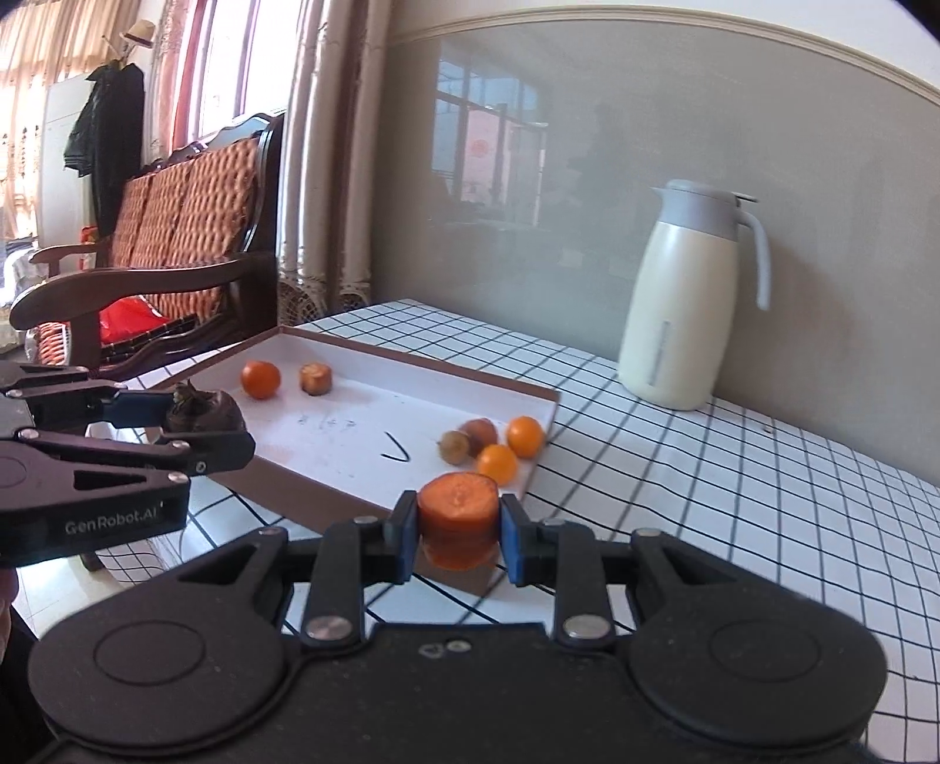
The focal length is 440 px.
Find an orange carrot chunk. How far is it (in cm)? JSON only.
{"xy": [459, 518], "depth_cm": 12.6}
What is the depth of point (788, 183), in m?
0.413
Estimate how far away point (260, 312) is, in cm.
89.9
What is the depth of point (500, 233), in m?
0.703
